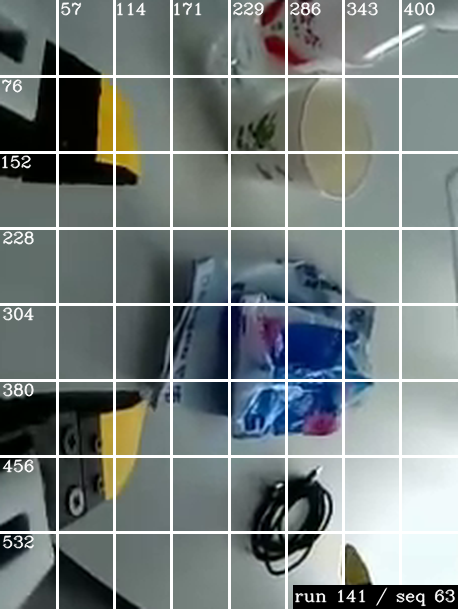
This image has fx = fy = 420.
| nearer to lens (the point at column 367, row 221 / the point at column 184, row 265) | The point at column 184, row 265 |
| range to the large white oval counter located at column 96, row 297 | 0.243 m |
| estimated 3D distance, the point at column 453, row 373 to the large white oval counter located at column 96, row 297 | 0.549 m |
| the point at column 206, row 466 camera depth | 0.315 m |
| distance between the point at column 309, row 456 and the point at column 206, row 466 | 0.126 m |
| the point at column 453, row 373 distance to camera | 0.577 m |
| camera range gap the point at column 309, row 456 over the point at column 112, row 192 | 0.157 m |
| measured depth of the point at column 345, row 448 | 0.428 m |
